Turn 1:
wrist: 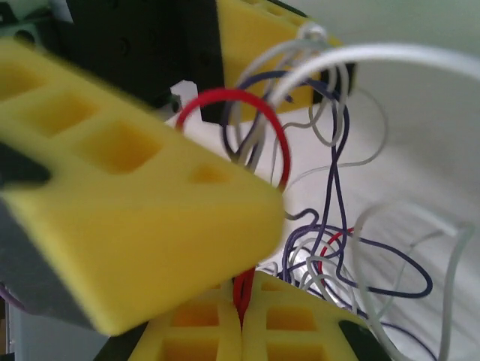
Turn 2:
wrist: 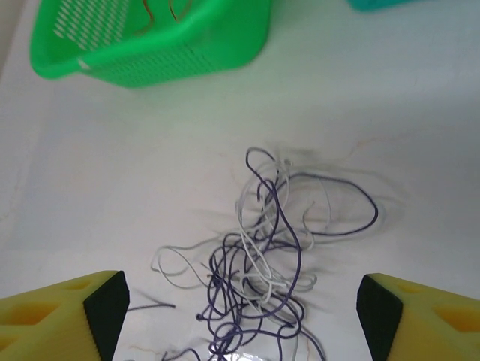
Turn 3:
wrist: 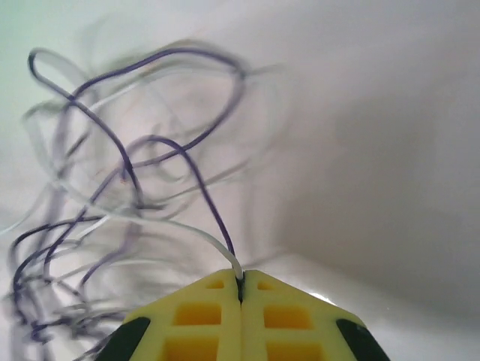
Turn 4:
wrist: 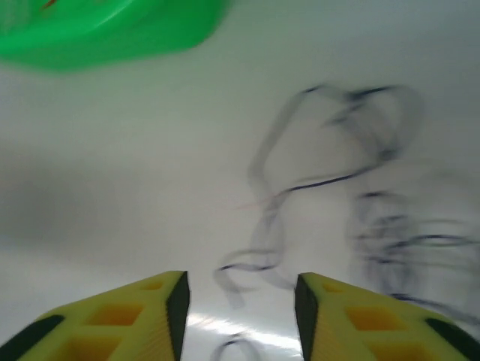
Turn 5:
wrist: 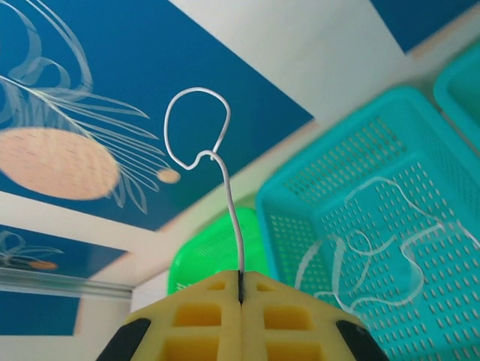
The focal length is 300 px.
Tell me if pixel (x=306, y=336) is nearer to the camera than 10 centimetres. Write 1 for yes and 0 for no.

1

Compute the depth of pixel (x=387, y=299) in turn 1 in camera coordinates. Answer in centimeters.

15.9

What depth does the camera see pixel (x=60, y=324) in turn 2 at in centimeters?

6.2

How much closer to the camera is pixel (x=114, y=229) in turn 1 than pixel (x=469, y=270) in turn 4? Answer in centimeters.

12.3

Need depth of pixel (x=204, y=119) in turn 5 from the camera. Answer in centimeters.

38.3

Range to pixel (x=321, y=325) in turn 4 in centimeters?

7.0

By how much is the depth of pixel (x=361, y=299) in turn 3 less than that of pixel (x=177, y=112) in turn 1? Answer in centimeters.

5.4

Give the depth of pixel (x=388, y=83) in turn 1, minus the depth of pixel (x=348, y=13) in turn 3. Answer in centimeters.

9.3

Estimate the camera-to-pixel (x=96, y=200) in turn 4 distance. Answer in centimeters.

26.2

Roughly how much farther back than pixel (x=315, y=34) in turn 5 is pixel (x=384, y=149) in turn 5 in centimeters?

10.5

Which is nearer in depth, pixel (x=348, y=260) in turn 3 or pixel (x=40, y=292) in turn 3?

pixel (x=348, y=260) in turn 3

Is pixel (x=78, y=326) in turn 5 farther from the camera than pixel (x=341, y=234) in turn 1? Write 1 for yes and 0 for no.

1

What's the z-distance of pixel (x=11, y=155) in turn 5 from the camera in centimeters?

40.3

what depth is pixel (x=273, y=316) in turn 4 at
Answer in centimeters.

19.8

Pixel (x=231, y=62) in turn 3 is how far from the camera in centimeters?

10.4

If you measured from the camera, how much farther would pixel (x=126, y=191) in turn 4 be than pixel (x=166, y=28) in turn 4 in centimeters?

6.4

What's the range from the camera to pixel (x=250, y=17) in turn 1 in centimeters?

11.4

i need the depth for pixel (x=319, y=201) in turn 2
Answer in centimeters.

21.7

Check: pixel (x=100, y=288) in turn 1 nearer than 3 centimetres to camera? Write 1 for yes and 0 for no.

0

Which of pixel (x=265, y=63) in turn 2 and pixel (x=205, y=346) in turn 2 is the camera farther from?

pixel (x=265, y=63) in turn 2

